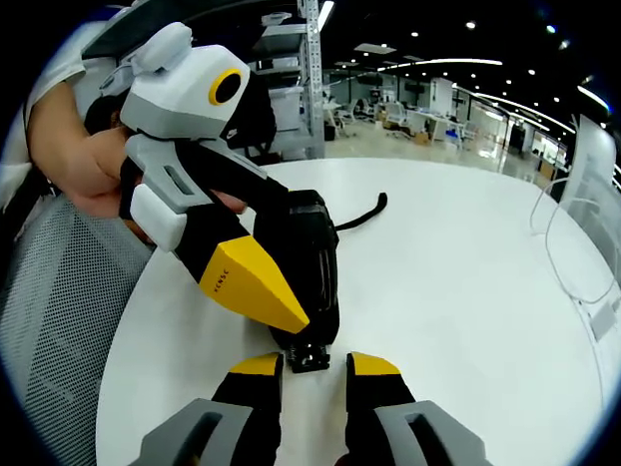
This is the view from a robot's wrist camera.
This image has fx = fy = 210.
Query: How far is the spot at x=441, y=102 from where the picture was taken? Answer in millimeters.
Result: 3673 mm
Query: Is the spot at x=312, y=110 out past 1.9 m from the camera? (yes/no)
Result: no
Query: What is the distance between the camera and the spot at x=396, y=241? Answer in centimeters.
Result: 21.8 cm
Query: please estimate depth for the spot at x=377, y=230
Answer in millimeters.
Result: 235 mm
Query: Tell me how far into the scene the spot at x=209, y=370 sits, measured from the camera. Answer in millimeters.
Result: 117 mm
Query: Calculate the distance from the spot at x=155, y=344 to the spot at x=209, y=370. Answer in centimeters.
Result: 6.4 cm
